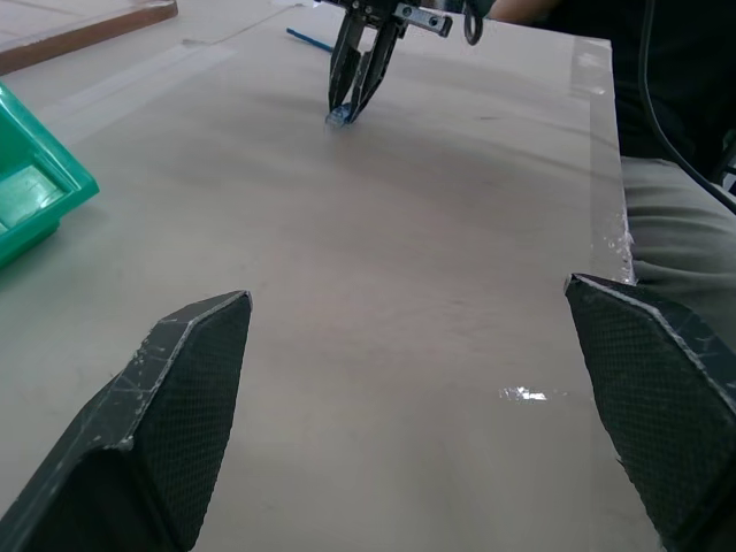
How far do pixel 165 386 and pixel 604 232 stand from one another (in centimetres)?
26.3

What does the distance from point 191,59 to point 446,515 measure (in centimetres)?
43.5

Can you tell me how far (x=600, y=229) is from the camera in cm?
26.6

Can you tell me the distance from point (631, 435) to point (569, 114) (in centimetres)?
37.5

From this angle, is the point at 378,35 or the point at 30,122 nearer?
the point at 30,122

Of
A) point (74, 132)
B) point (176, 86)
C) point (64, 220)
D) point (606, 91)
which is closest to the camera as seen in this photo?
point (64, 220)

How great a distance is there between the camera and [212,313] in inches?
3.17

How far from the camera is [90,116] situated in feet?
1.055

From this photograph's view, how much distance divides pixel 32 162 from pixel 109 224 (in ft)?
0.145

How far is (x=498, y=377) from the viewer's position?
0.595 feet

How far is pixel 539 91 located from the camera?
421 millimetres

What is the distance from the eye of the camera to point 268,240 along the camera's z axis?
0.779 ft

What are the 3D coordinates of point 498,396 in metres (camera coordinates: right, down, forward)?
(0.050, 0.045, 0.174)

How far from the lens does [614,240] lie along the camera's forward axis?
25.7cm

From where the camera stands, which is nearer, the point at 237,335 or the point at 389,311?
the point at 237,335

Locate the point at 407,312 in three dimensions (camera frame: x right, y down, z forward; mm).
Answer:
(18, 15, 206)

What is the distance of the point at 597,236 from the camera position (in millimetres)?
261

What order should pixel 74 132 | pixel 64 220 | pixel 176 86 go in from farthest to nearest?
pixel 176 86, pixel 74 132, pixel 64 220

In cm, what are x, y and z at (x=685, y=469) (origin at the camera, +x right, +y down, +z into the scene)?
(4.5, 2.7, 6.3)

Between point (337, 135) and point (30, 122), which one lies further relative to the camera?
point (337, 135)

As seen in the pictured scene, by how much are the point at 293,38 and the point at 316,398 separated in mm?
438

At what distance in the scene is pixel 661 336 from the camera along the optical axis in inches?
2.70

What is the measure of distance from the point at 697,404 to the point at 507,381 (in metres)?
0.122
